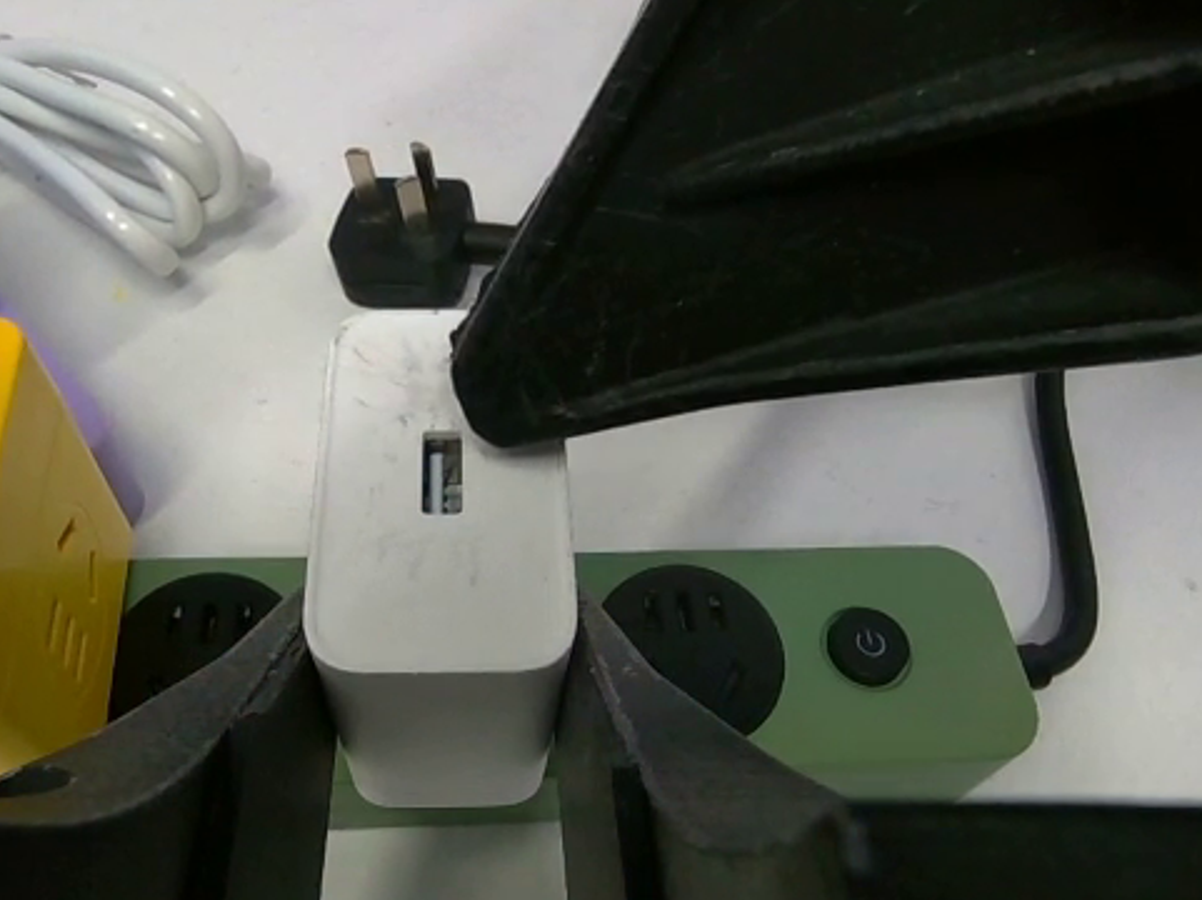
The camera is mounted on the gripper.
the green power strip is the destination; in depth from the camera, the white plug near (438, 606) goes farther
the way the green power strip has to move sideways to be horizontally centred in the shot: left.
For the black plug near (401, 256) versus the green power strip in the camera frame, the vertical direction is up.
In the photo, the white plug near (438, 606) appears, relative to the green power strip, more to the left.
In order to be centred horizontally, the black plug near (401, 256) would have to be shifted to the right.
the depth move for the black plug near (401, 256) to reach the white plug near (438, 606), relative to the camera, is closer
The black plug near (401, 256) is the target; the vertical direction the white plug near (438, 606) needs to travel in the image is up.
